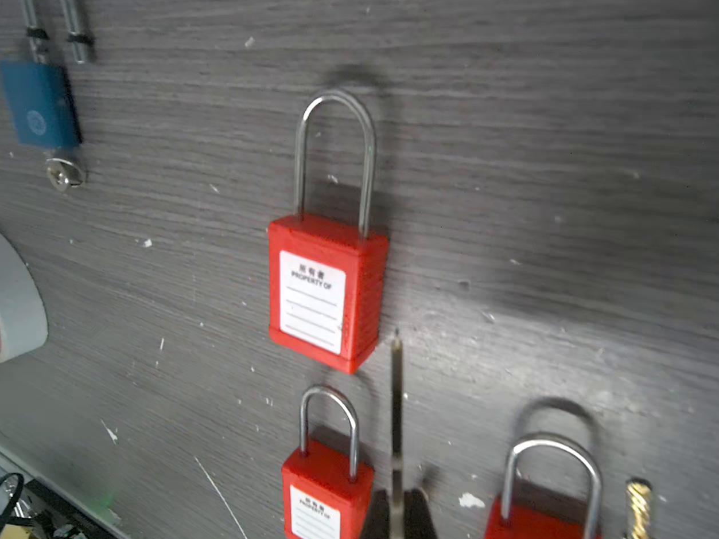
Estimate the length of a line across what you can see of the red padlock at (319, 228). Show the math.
True span: about 3.9 cm
Edges: (271, 223), (386, 236)
Span in the image = sqrt((386 - 271)^2 + (236 - 223)^2) = 116 px
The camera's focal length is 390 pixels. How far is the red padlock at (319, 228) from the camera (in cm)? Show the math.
Distance = focal length * true span / span in the image = 390 * 3.9 / 116 = 13.1 cm
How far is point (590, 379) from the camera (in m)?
0.122
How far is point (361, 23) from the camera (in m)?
0.118
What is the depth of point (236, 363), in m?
0.198
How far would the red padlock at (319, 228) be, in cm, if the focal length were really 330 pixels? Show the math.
Distance = focal length * true span / span in the image = 330 * 3.9 / 116 = 11.1 cm
